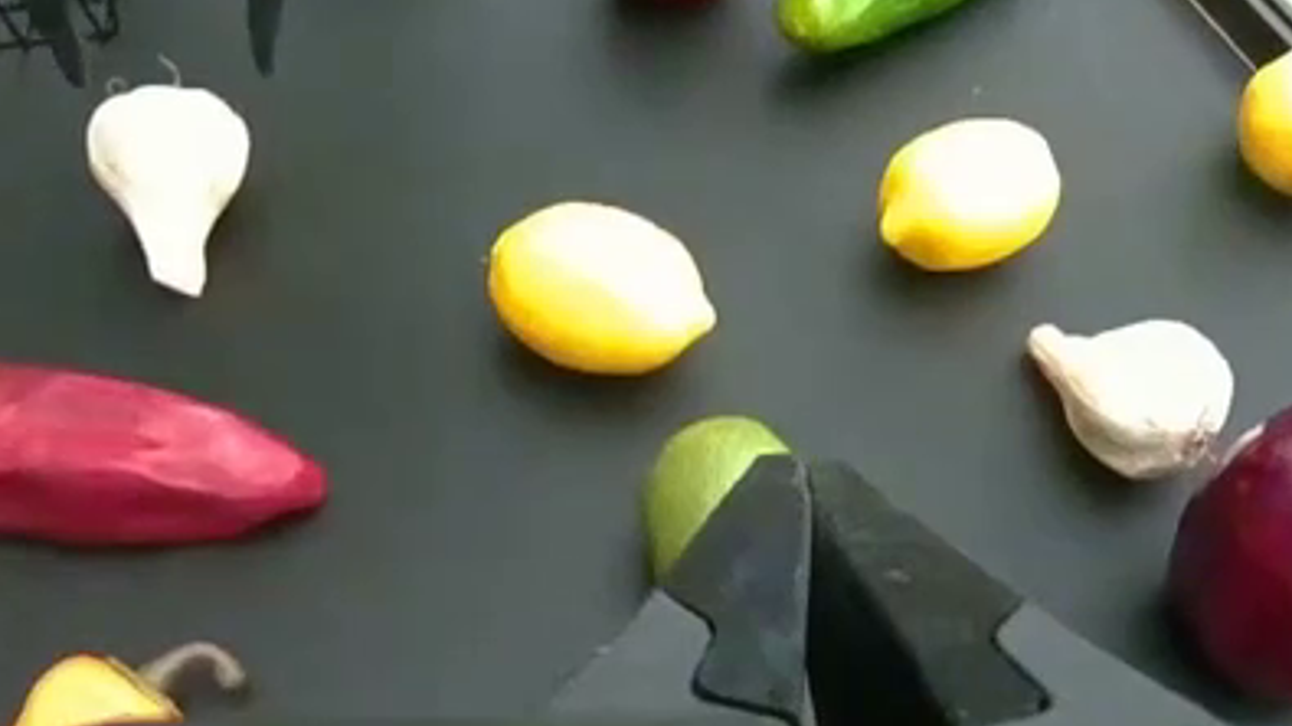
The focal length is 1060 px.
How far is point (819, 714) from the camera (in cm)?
9.4
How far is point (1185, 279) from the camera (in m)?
0.385
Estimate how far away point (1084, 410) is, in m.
0.319
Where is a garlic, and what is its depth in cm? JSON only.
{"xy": [1139, 377], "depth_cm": 31.2}
